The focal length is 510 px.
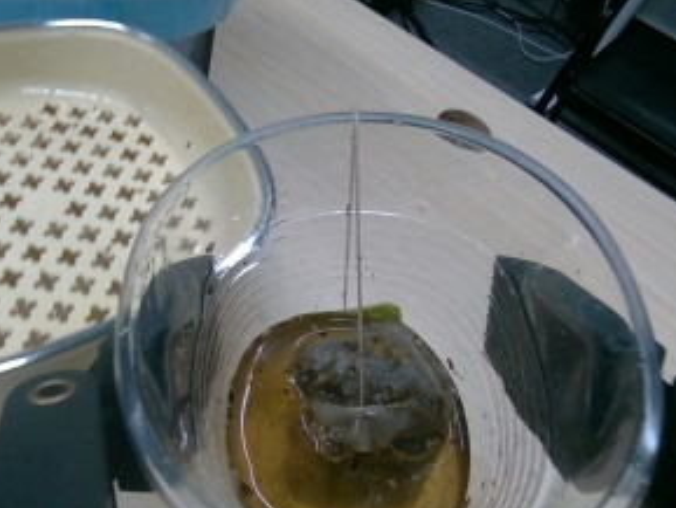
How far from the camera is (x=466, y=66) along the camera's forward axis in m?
1.793

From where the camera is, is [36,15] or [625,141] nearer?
[36,15]

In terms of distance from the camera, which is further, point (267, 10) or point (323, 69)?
point (267, 10)

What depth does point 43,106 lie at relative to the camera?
203 millimetres

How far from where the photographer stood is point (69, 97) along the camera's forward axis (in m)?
0.208

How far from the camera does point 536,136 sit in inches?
18.49

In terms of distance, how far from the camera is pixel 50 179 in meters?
0.181

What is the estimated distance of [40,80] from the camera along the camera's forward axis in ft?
0.664

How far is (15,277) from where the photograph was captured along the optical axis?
157 millimetres

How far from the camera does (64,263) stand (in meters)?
0.163

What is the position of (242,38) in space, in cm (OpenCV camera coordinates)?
(-8.6, -19.1, 44.8)

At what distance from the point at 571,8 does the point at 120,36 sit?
90.59 inches

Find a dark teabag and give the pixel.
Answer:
(363, 403)

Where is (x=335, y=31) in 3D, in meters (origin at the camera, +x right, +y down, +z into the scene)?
(-0.003, -0.215, 0.493)

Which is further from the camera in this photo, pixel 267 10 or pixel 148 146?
pixel 267 10

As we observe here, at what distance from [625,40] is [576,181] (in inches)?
36.27

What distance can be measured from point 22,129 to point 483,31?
2069 mm

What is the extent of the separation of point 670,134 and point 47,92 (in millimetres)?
1078

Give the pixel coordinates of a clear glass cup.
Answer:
[387,328]
